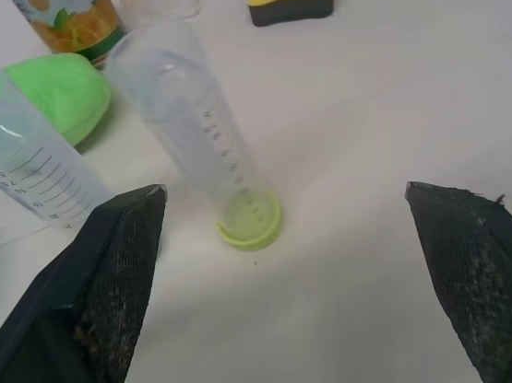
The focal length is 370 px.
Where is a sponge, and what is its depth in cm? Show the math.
Position in the image: (70, 93)
Edge pixels: (38, 57), (97, 122)
Size in the image = √((97 − 38)² + (122 − 57)²) = 88 px
Real size ≈ 6.3 cm
Distance from the camera = focal length × real size ÷ size in the image = 370 × 6.3 ÷ 88 = 26.5 cm
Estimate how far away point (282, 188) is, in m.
0.215
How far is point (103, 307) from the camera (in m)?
0.063
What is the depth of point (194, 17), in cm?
34.5
